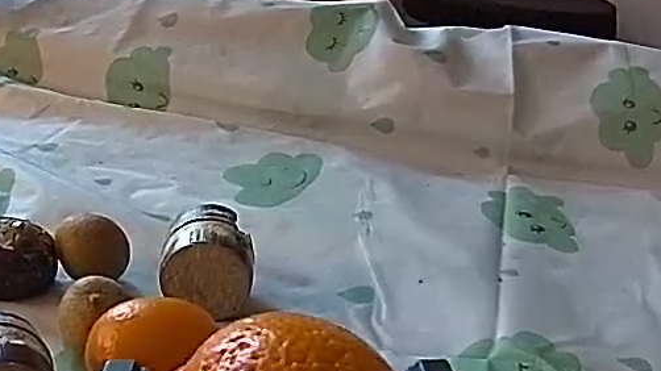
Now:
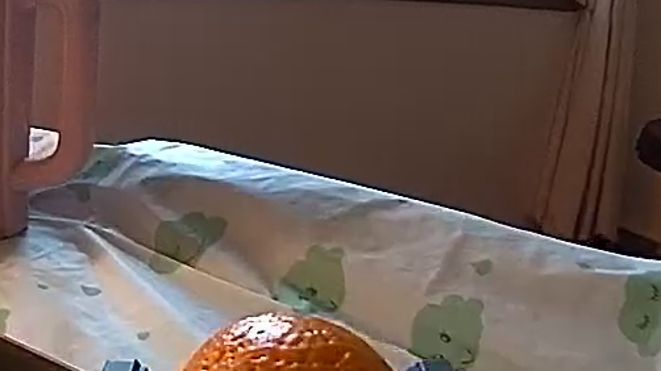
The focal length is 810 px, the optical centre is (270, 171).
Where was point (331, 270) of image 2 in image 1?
[27, 48]
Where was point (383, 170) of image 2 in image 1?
hidden
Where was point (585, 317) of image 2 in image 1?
[271, 46]
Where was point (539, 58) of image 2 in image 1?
out of view
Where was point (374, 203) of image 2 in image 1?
out of view
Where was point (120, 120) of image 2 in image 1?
out of view
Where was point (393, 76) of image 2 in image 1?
out of view
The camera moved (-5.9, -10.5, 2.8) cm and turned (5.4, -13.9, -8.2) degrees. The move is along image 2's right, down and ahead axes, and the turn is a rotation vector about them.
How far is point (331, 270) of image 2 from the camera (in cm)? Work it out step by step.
In image 1: (27, 48)
Lens distortion: too large to triangulate
Depth by eye ≈ 50.2 cm
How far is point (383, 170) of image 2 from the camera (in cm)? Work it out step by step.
In image 1: hidden, so can't triangulate
Depth by eye ≈ 195.2 cm
